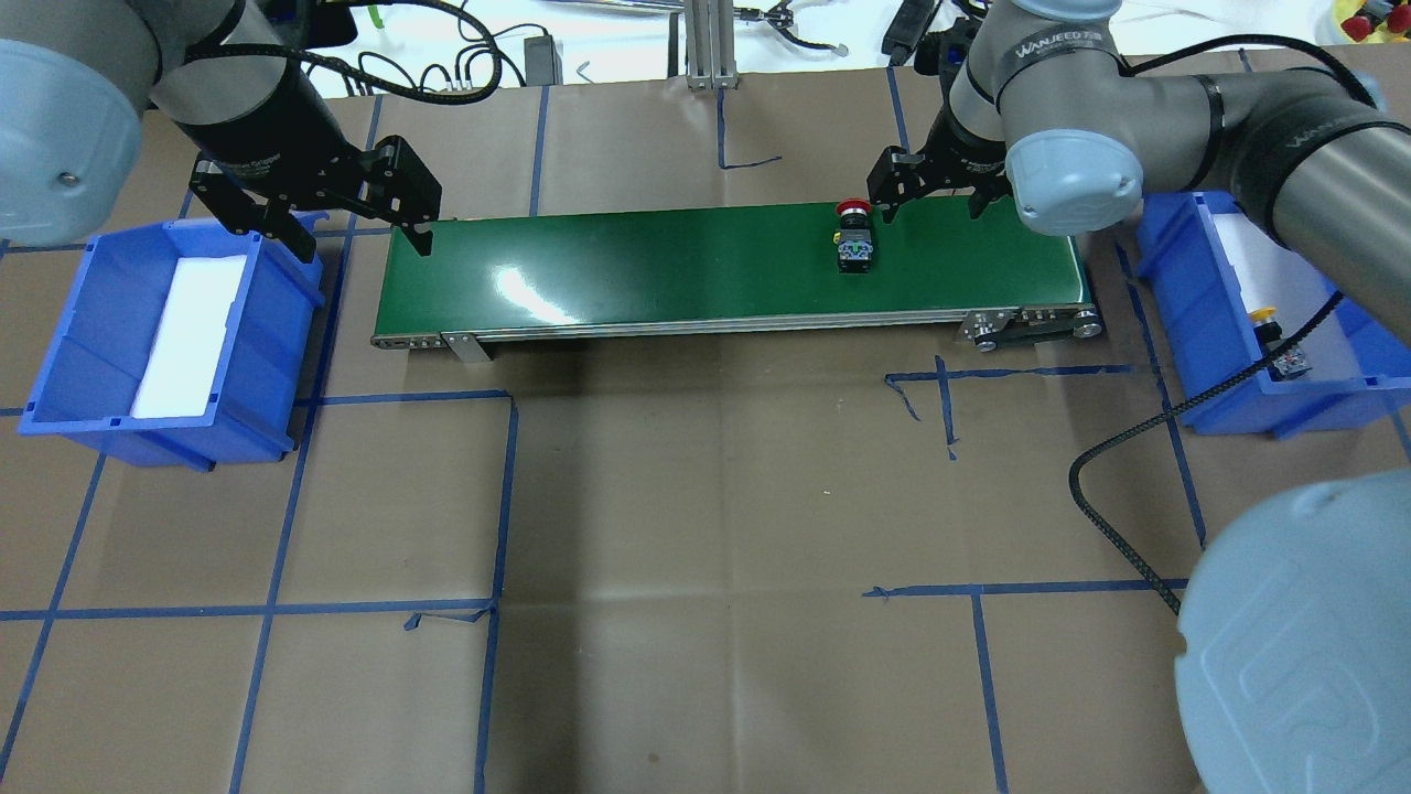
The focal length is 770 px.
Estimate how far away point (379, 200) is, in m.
0.524
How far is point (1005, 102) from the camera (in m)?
0.523
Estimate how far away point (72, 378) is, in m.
0.810
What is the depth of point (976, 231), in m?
0.869
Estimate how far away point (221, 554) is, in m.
0.834
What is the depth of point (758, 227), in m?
0.891
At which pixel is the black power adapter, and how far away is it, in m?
(544, 63), 1.210 m
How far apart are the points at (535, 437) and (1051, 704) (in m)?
0.594
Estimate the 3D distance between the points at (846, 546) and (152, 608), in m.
0.735
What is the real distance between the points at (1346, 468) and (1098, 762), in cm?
41.7
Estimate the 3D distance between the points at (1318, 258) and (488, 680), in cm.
74.2
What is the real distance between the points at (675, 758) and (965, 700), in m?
0.281
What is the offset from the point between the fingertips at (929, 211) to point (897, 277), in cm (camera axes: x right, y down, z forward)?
-1.9, 5.9, 5.9
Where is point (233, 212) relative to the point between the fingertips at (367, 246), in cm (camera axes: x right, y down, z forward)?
-6.3, -1.1, -6.4
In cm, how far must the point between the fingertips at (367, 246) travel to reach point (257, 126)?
16.1
